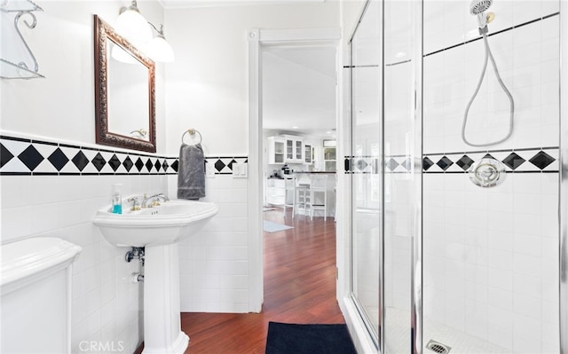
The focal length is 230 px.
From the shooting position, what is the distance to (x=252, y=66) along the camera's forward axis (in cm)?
174

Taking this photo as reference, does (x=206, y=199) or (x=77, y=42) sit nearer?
(x=77, y=42)

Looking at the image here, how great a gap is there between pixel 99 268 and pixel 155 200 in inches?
18.2

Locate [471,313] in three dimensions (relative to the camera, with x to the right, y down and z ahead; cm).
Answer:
(115, 84, 144)

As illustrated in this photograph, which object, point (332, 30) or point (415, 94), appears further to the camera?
point (332, 30)

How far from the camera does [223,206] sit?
1.78 meters

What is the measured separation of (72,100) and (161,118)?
0.72m

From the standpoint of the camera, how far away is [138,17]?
1277 mm

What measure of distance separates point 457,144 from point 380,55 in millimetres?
737

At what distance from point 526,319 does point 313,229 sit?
3.15 m

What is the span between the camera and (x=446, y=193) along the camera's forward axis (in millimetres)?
1539

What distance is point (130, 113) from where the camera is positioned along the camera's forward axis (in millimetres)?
1400

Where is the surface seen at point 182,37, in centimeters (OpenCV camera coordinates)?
(-77, -106, 178)

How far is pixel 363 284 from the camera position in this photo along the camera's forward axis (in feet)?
5.24

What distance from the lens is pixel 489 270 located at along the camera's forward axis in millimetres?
1360

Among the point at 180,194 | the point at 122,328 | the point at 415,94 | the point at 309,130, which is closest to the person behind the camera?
the point at 415,94

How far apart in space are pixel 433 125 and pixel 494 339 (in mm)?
1324

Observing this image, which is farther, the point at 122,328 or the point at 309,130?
the point at 309,130

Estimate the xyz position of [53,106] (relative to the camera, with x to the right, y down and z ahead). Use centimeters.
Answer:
(-93, -29, 94)

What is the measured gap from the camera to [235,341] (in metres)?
1.48

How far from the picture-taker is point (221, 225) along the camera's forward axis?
5.82 feet

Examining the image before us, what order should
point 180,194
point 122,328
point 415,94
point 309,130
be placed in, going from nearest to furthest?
1. point 415,94
2. point 122,328
3. point 180,194
4. point 309,130

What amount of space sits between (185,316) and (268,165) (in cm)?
575
